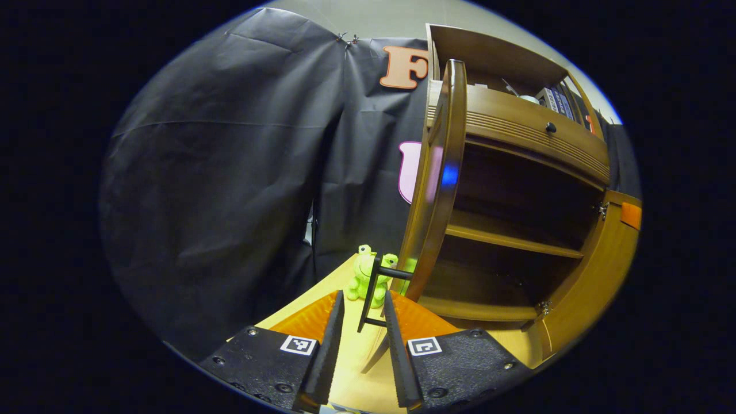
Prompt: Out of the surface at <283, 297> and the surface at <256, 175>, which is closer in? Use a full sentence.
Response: Of the surface at <283, 297> and the surface at <256, 175>, nearest the camera position is the surface at <256, 175>.

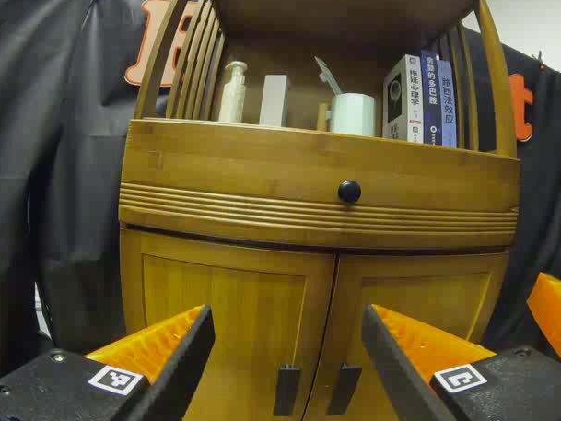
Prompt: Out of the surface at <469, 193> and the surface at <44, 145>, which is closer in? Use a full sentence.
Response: Of the surface at <469, 193> and the surface at <44, 145>, nearest the camera position is the surface at <469, 193>.

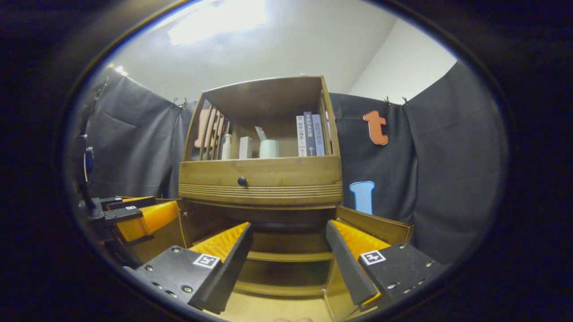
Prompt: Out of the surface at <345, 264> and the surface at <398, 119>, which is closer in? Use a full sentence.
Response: Of the surface at <345, 264> and the surface at <398, 119>, nearest the camera position is the surface at <345, 264>.

